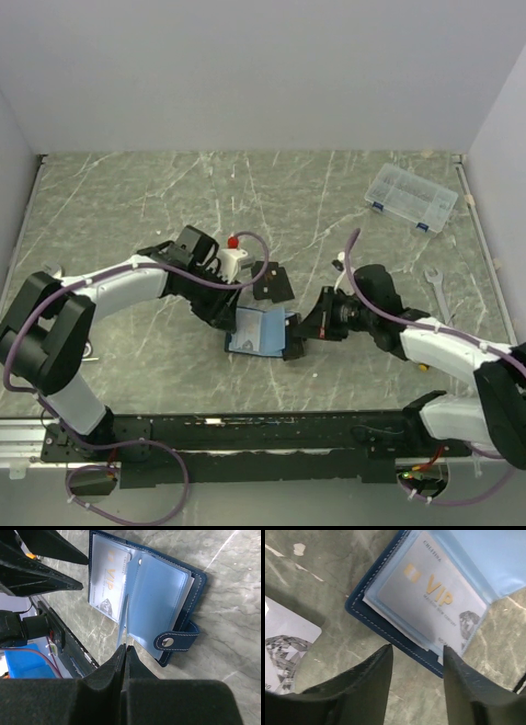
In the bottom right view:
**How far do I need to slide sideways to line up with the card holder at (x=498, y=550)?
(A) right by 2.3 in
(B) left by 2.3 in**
(A) right by 2.3 in

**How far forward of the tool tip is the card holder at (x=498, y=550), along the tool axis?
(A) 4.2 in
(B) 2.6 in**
(B) 2.6 in

